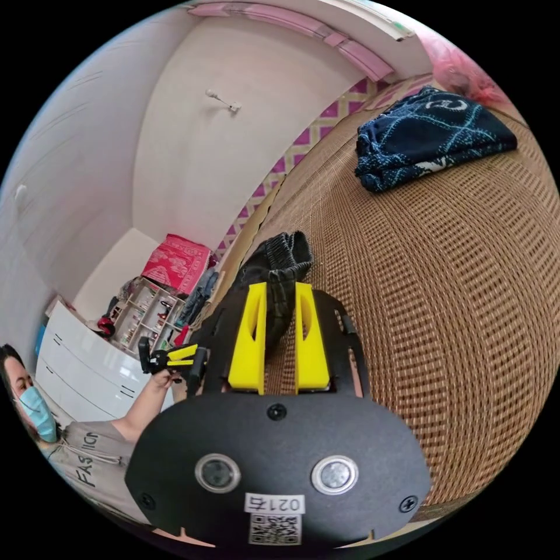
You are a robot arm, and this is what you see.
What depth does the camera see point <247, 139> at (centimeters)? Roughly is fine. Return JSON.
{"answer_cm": 151}
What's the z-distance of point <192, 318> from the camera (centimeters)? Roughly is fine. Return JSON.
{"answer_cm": 116}
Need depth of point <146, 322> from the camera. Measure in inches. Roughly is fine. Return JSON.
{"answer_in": 98}
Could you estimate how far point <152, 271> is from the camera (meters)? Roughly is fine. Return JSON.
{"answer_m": 2.55}
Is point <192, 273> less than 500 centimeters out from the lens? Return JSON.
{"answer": true}
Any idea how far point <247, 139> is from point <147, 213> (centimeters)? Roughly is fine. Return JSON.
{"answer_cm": 259}
